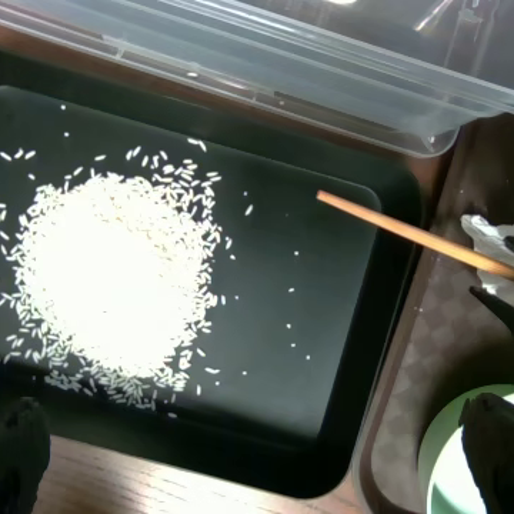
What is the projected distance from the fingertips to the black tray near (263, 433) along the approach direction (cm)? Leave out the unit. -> 13.5
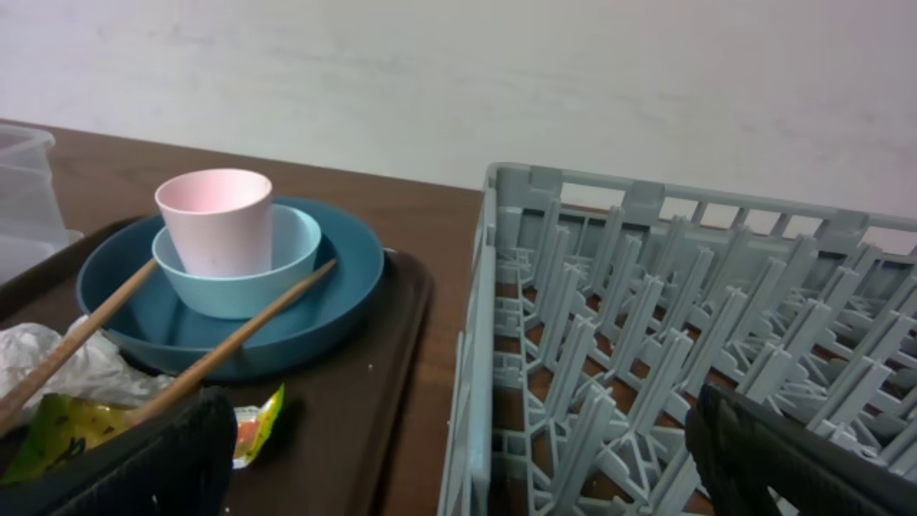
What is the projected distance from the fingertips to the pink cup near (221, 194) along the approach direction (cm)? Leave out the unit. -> 26.3
